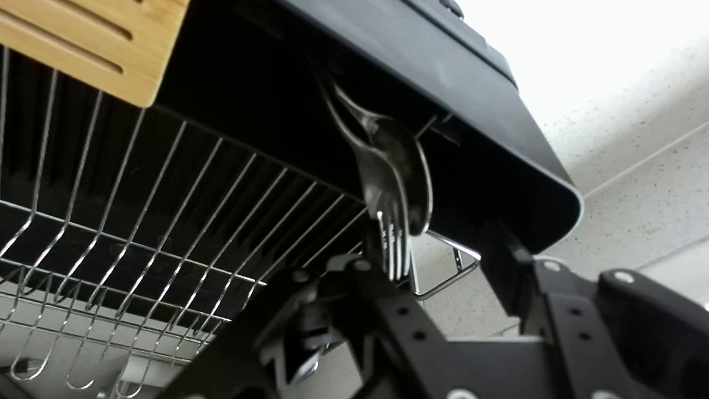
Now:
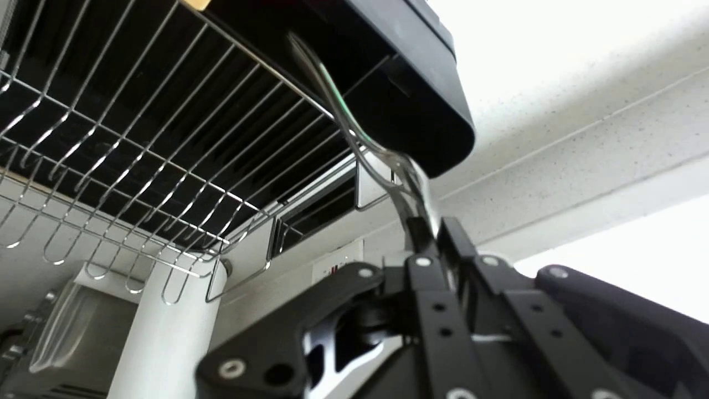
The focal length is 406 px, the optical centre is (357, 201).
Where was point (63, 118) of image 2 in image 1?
[60, 233]
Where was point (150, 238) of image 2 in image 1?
[184, 337]
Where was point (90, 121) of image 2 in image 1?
[90, 230]
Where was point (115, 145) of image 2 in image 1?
[123, 251]
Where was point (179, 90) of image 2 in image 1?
[181, 181]
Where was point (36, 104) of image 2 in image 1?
[27, 225]
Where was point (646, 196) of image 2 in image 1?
out of view
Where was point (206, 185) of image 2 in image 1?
[232, 277]
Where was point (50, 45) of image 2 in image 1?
[29, 157]
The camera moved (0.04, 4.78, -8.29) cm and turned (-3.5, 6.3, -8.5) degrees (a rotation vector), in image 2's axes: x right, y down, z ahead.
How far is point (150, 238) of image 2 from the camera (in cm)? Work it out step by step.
Same point in image 1: (184, 337)
Lens distortion: small
Without the rotation = (184, 337) rotated by (3.5, -6.3, 8.5) degrees = (115, 286)
Parallax in y = 286 - 238 = 48 px
Pixels from centre = 286 - 201 = 85 px
Depth = (focal length * move down - pixels from centre * move ahead) / parallax = (406 * 4.78 - 85 * (-8.29)) / 48 = (1940.68 - (-704.65)) / 48 = 2645.33 / 48 = 55.1 cm
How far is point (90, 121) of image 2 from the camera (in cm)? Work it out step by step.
Same point in image 1: (90, 230)
Lens distortion: small
Without the rotation = (90, 230) rotated by (3.5, -6.3, 8.5) degrees = (21, 160)
Parallax in x = 21 - 90 = -69 px
Pixels from centre = 21 - 357 = -336 px
Depth = (focal length * move right - pixels from centre * move ahead) / parallax = (406 * 0.04 - (-336) * (-8.29)) / (-69) = (16.24 - 2785.44) / (-69) = -2769.2 / (-69) = 40.1 cm
